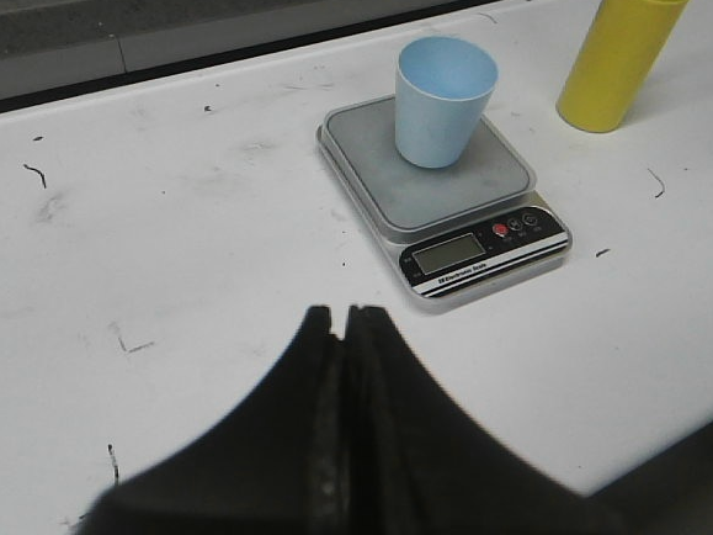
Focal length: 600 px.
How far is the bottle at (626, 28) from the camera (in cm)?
49.3
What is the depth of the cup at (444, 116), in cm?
45.8
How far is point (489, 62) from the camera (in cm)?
44.8
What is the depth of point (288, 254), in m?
0.47
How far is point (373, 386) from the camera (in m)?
0.09
